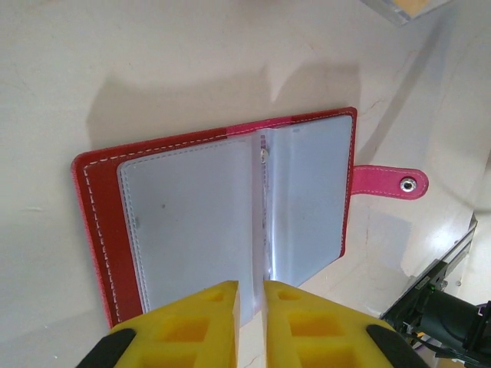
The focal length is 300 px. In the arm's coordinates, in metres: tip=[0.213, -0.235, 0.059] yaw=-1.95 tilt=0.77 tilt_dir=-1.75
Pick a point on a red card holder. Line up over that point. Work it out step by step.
Red card holder: at (244, 202)
Spot straight below the gripper: (190, 255)
Error right in the image: about 0.028 m
Error up in the image: about 0.014 m
Image right, in the arm's axes = (cos(yaw), sin(yaw)) = (cos(-1.95), sin(-1.95)) = (-0.370, -0.929)
Image up, in the arm's axes = (-sin(yaw), cos(yaw)) = (0.929, -0.370)
Move = error right * image right + error up * image up = 0.028 * (-0.370, -0.929) + 0.014 * (0.929, -0.370) = (0.003, -0.031) m
New position = tip + move = (0.213, -0.235) + (0.003, -0.031) = (0.216, -0.266) m
Length of the move = sqrt(0.003^2 + (-0.031)^2) = 0.031 m
Lined up before the move (within 0.02 m)? 0.031 >= 0.02, so no
